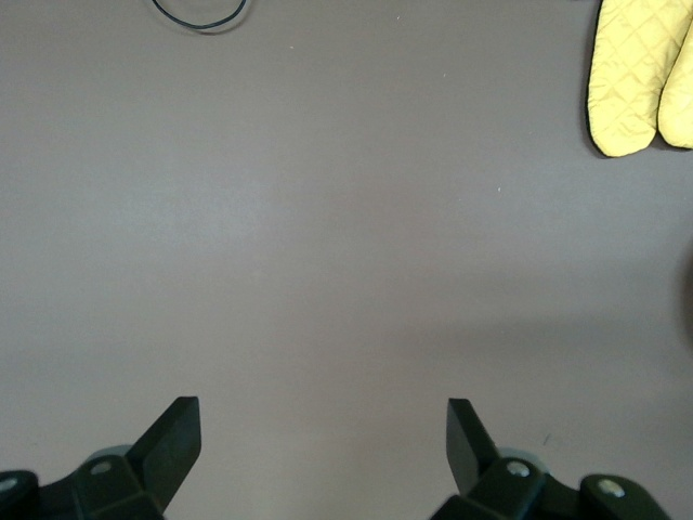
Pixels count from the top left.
the spot at pixel (x=498, y=270) camera depth	61.0 cm
farther from viewpoint the spot at pixel (x=523, y=462) vs the spot at pixel (x=144, y=138)	The spot at pixel (x=144, y=138)
the spot at pixel (x=343, y=274) camera distance	60.8 cm
distance camera to the spot at pixel (x=397, y=182)	60.1 cm
